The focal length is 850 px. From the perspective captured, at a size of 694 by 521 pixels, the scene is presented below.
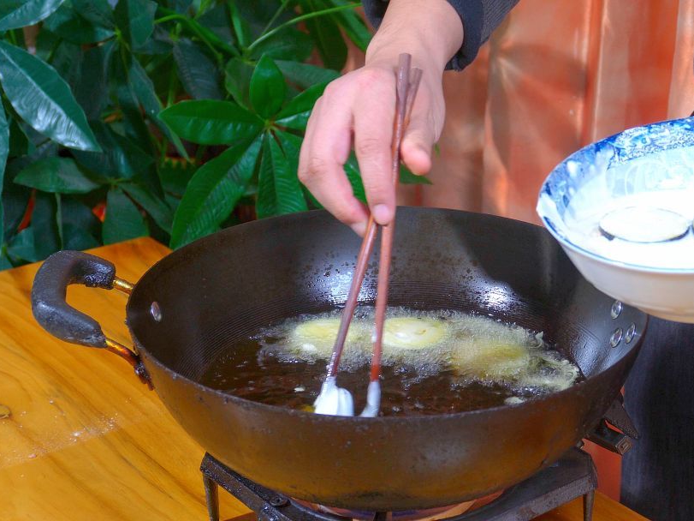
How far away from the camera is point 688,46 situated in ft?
4.14

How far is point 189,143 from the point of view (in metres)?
2.49

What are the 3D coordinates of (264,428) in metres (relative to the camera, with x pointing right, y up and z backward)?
(-0.06, -0.12, -0.61)

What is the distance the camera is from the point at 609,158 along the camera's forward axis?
77 cm

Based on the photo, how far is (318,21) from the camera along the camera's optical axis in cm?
192

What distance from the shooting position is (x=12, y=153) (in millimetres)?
1840

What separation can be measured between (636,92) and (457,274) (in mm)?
552

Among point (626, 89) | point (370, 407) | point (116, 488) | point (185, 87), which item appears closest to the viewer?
point (370, 407)

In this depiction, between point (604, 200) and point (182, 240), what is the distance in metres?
0.95

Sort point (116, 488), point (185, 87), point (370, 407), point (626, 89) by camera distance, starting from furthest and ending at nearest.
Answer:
point (185, 87)
point (626, 89)
point (116, 488)
point (370, 407)

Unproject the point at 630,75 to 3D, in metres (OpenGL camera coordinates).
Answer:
(0.47, 0.30, -1.38)

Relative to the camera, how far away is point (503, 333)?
974 millimetres

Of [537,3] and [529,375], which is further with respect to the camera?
[537,3]

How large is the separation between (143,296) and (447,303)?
0.38 meters

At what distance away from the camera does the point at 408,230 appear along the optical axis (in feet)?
3.51

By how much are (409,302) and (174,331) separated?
30cm

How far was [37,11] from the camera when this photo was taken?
141cm

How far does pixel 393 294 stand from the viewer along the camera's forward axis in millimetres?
1075

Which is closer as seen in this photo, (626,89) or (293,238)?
(293,238)

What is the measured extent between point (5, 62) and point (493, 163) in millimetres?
900

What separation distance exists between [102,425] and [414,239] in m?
0.45

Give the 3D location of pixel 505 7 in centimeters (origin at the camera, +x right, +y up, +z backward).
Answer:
(20, 32, -108)
